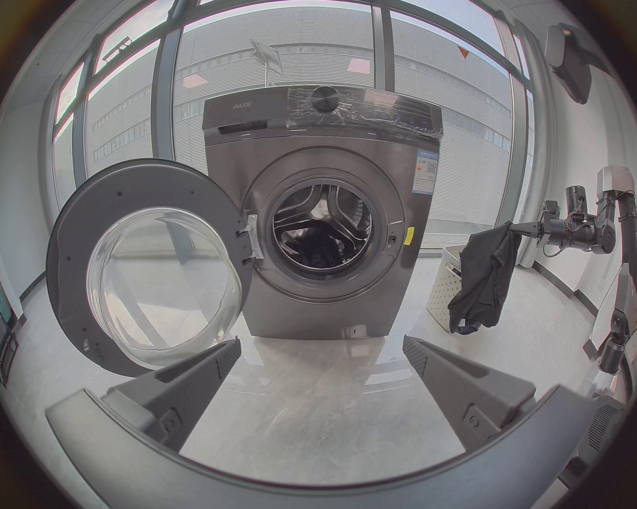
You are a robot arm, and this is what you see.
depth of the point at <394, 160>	0.355 m
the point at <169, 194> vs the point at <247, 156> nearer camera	the point at <169, 194>
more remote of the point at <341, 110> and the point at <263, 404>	the point at <263, 404>
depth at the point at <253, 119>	0.300 m
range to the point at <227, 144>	0.331 m
